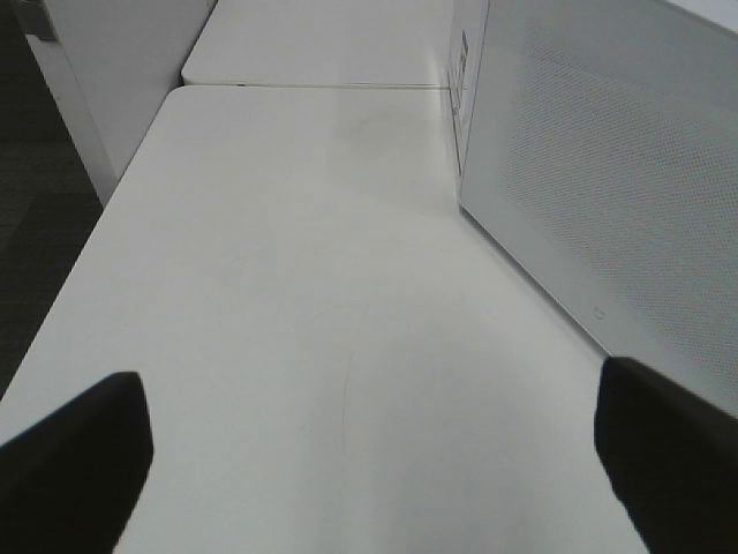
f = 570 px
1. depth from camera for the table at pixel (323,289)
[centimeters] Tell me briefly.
About 48.2 cm.
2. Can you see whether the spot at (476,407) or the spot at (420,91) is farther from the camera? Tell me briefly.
That's the spot at (420,91).
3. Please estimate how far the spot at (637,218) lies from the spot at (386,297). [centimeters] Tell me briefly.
Roughly 20.2 cm in a straight line.
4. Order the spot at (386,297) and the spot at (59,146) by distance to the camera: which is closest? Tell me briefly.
The spot at (386,297) is nearer the lens.
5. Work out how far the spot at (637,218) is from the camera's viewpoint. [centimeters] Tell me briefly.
It's roughly 35.2 cm from the lens.
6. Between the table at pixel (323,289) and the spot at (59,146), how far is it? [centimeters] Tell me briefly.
Straight line: 174.2 cm.
